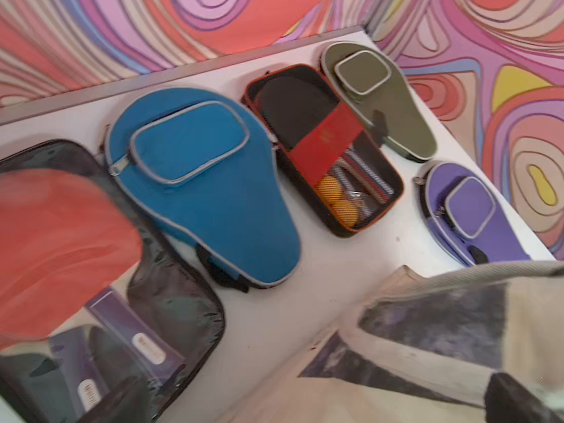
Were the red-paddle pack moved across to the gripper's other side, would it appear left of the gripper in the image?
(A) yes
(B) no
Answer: (B) no
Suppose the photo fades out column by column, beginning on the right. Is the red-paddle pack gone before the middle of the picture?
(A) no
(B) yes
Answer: (A) no
